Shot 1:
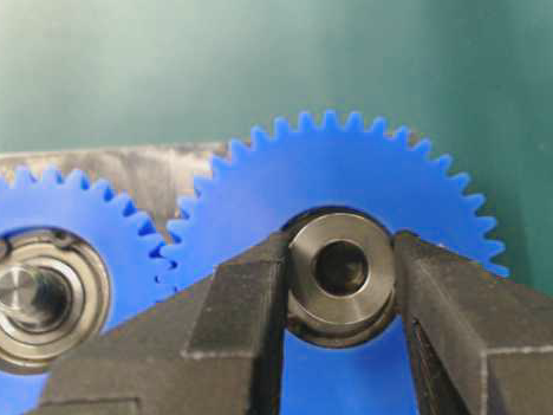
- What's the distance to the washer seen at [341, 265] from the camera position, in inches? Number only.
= 7.2
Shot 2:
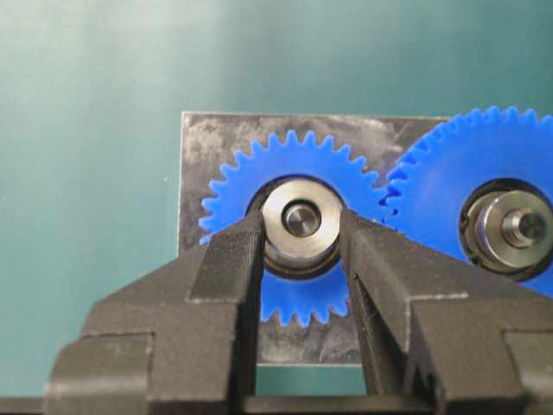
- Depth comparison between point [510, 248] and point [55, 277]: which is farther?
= point [55, 277]
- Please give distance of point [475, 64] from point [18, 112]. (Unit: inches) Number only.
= 8.3
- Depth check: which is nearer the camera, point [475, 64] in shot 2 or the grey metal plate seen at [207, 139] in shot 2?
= grey metal plate seen at [207, 139] in shot 2
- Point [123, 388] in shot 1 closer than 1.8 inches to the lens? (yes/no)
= No
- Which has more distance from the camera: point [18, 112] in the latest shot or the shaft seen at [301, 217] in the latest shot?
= point [18, 112] in the latest shot
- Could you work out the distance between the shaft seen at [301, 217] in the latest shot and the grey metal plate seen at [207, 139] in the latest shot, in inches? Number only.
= 2.6
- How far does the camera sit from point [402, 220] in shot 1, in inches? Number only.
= 7.4
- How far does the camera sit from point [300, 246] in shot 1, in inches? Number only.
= 7.1
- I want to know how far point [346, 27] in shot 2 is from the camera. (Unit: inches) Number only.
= 10.3
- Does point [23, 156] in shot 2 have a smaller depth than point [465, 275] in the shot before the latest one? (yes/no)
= No
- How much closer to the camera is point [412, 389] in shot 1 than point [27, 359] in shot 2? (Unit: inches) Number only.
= 2.4
